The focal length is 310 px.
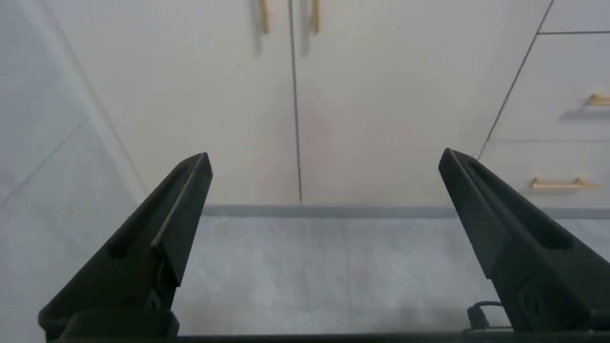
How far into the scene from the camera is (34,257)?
1.689ft

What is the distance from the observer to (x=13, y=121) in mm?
480

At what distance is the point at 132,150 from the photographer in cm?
69.1

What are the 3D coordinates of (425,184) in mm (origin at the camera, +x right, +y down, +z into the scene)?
(296, 24, 754)

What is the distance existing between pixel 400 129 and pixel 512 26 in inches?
9.70

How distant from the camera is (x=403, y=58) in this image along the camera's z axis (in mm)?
526

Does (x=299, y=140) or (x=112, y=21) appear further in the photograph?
(x=299, y=140)

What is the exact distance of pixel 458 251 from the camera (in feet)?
2.754

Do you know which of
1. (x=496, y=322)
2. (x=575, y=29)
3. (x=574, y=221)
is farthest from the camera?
(x=574, y=221)

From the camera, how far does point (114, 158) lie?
709 mm

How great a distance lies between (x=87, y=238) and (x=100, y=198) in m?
0.090

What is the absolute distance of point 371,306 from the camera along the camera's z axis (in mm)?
734

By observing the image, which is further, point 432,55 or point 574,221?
point 574,221

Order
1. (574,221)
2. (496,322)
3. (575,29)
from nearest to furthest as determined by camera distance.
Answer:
1. (575,29)
2. (496,322)
3. (574,221)

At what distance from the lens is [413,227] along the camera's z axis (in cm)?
90.5

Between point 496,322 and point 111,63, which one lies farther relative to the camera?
point 496,322

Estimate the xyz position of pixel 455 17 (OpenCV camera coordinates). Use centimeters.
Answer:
(23.6, -24.7, 47.9)

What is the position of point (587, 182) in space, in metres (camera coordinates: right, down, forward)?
(0.693, 0.020, 0.743)

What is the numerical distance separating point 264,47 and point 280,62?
0.037 meters

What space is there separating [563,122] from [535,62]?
177mm

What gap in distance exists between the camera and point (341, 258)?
0.832 meters

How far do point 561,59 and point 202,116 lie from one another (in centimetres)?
66.2

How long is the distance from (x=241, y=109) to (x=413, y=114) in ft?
1.111
